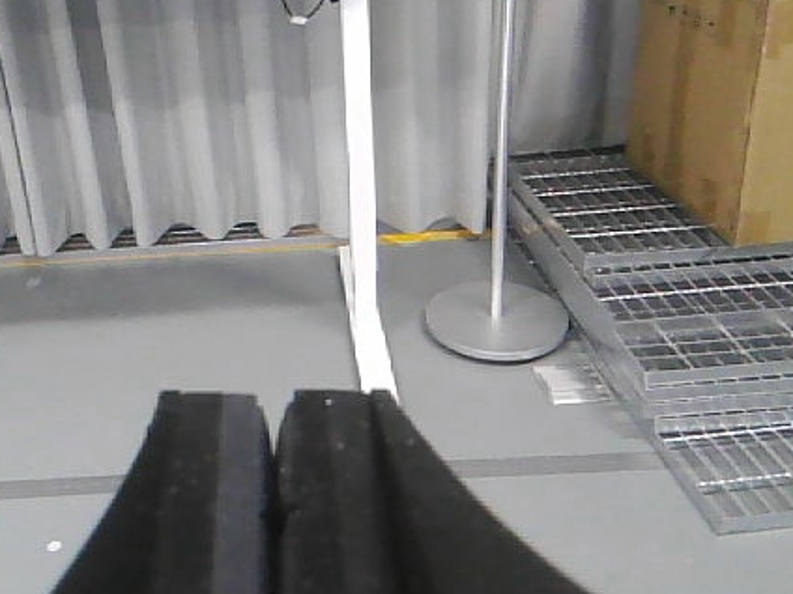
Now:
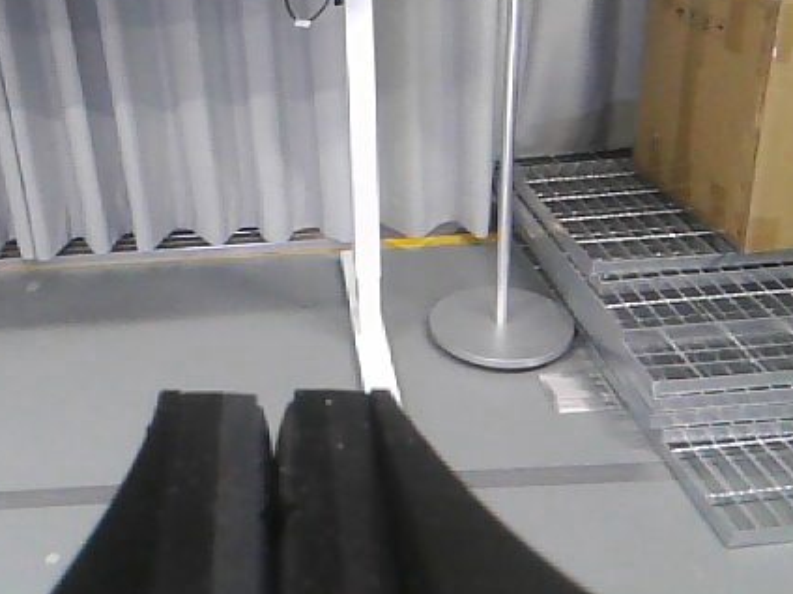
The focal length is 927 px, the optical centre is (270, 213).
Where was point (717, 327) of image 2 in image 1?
[708, 320]
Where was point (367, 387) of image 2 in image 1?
[366, 385]
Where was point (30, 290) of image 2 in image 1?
[31, 285]
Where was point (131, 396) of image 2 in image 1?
[130, 390]
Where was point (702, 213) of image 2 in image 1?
[694, 208]
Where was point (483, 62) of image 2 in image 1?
[478, 59]
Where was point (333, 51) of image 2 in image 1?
[330, 48]
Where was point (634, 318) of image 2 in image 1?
[627, 311]
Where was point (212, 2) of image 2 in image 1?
[210, 0]
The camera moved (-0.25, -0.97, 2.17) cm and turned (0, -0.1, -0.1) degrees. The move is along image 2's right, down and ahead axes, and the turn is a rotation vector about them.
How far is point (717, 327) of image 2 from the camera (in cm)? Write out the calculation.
In image 1: (708, 320)
Lens distortion: small
Without the rotation = (708, 320) rotated by (0, 0.1, 0.1) degrees = (710, 321)
Parallax in x = 710 - 717 = -7 px, too small to triangulate
Estimated depth ~ 153.6 cm
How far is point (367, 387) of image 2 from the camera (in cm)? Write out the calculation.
In image 1: (366, 385)
Lens distortion: small
Without the rotation = (366, 385) rotated by (0, 0.1, 0.1) degrees = (367, 385)
Parallax in y = 385 - 387 = -2 px, too small to triangulate
Estimated depth ~ 166.2 cm
